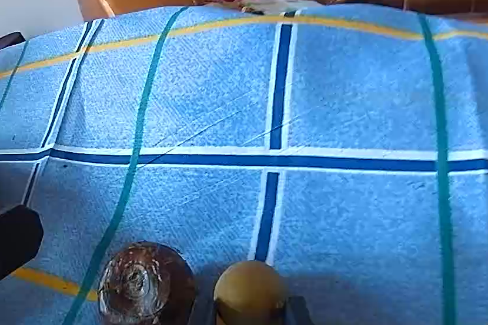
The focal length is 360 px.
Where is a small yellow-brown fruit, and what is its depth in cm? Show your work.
Location: (249, 288)
Edge pixels: (226, 269), (270, 320)
Apparent span = √((270 − 226)² + (320 − 269)²) = 67 px
Real span ≈ 2.3 cm
Distance = focal length × real span ÷ apparent span = 360 × 2.3 ÷ 67 = 12.4 cm
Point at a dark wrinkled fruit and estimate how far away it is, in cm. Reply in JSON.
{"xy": [148, 285], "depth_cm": 12.4}
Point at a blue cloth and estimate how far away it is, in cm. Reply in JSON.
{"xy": [298, 142], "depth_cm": 16.3}
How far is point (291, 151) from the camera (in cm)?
16.4
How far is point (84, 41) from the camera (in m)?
0.226
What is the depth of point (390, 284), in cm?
12.9
